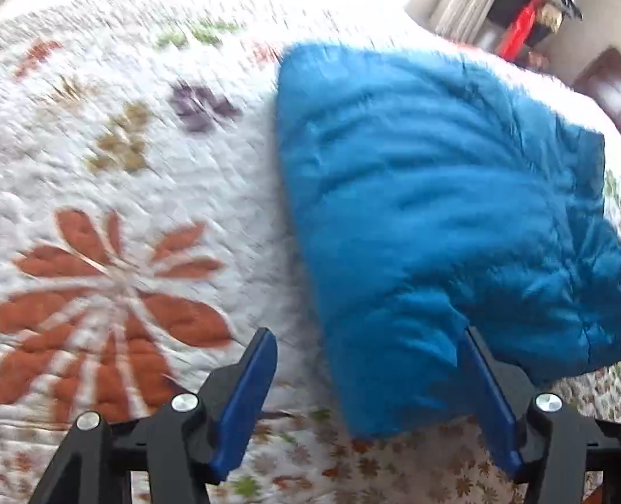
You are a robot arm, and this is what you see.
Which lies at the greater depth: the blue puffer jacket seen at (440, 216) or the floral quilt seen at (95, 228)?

The floral quilt

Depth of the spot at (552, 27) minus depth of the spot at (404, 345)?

About 58.1 in

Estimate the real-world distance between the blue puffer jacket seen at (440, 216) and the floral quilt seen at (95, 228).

About 8.5 in

